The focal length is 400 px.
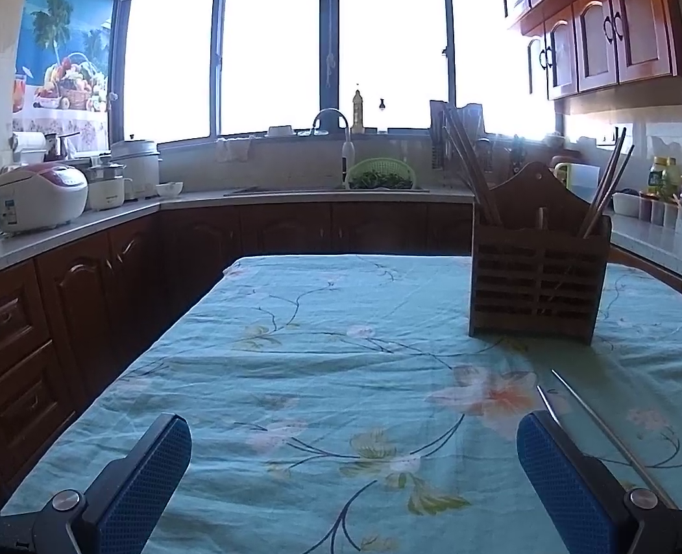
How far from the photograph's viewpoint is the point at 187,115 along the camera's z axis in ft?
6.671

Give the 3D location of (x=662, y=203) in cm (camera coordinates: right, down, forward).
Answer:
(101.9, -25.3, 100.0)

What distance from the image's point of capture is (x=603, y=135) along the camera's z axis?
5.286 ft

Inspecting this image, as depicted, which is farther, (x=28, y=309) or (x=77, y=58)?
(x=77, y=58)

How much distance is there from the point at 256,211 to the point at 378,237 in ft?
1.475

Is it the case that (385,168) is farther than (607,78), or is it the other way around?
(385,168)

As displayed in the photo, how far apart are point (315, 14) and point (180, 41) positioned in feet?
2.551

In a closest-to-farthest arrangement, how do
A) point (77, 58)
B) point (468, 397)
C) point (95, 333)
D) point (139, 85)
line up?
point (468, 397) < point (95, 333) < point (77, 58) < point (139, 85)

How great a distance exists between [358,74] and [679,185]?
1538 mm

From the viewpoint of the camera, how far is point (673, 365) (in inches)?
11.91

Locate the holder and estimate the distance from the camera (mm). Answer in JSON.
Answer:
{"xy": [539, 282], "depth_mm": 373}

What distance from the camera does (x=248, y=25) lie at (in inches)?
74.11

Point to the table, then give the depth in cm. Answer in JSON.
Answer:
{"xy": [282, 375], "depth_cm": 35.3}

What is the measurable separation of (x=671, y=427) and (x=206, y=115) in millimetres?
2283

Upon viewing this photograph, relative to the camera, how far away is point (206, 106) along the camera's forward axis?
6.604 feet

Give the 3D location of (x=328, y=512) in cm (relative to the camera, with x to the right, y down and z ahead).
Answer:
(-0.8, 12.6, 19.6)

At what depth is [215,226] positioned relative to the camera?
58.50 inches

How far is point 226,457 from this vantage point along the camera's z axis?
0.798 feet

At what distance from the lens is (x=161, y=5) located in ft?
6.114
